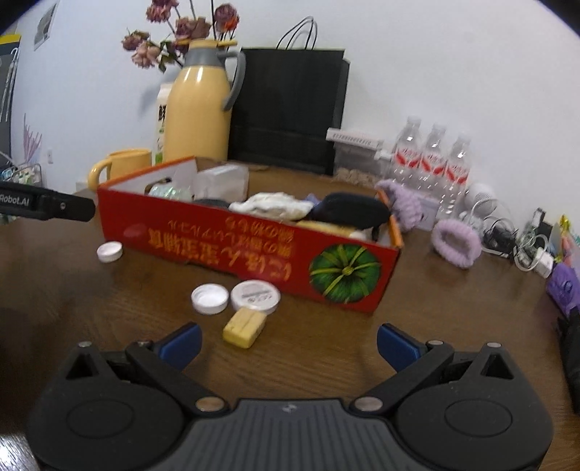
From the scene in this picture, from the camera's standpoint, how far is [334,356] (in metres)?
0.19

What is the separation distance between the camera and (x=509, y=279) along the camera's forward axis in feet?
1.20

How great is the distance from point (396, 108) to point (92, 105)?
1.17 metres

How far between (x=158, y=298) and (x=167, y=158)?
378 millimetres

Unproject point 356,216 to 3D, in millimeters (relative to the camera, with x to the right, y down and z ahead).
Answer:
(65, -44, 258)

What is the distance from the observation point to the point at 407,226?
424 mm

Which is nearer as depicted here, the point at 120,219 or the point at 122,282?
the point at 122,282

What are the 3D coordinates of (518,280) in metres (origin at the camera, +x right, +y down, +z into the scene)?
(0.425, 0.036, 0.369)

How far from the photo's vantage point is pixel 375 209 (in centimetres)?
25.1

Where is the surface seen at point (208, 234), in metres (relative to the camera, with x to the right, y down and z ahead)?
(-0.073, -0.024, 0.233)

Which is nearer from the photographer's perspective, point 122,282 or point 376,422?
point 376,422

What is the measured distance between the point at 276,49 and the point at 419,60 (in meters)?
0.33

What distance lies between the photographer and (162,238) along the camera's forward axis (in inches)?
9.84

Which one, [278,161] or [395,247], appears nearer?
[395,247]

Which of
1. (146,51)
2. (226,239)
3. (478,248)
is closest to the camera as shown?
(226,239)

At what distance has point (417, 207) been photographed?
424mm

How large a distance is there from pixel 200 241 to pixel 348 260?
134 millimetres

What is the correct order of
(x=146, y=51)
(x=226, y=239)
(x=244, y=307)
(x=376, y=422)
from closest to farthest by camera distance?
(x=376, y=422) → (x=244, y=307) → (x=226, y=239) → (x=146, y=51)

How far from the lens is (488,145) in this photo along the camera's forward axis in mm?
471

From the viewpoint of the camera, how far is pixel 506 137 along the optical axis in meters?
0.44

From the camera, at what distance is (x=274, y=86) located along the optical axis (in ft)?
1.62

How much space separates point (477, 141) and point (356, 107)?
30.7cm

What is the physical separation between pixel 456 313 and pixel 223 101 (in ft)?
1.68
